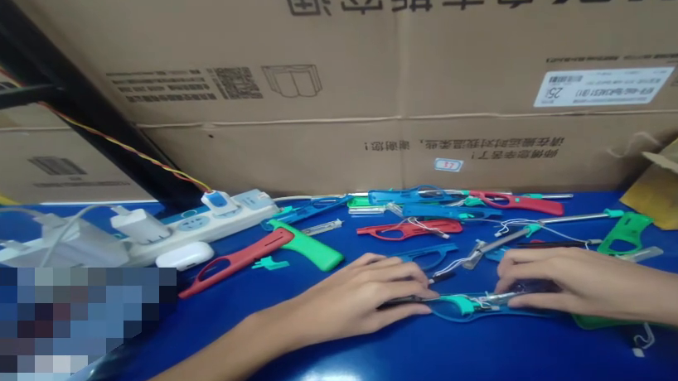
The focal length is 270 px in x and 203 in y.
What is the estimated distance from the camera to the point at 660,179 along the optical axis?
28.7cm

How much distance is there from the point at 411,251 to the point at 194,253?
11.33 inches

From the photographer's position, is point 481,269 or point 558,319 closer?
point 558,319

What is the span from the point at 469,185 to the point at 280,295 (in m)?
0.355

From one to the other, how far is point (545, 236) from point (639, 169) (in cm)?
24.2

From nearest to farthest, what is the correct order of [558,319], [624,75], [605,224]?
1. [558,319]
2. [624,75]
3. [605,224]

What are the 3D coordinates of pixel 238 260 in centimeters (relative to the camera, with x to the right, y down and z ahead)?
(-12.5, 12.0, 36.8)

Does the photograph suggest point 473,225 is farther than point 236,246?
No

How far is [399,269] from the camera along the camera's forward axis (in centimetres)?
24.7

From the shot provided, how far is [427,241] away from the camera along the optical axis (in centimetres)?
34.2

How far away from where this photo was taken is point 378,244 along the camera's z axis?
13.98 inches

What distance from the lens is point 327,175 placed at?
465 mm

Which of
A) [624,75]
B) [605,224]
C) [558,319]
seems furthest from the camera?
[605,224]

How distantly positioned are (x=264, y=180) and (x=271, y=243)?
0.156 meters

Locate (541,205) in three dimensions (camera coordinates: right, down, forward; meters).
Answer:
(0.318, 0.025, 0.362)

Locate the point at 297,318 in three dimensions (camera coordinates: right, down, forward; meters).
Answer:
(-0.035, 0.140, 0.215)

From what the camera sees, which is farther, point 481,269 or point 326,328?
point 481,269

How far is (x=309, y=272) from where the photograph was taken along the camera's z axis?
1.091ft

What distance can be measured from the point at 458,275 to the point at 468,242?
0.227 feet

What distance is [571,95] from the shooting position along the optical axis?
295 mm

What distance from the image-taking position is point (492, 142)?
1.185 ft

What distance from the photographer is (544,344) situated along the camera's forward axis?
187 mm

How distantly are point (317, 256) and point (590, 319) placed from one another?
32.1 centimetres
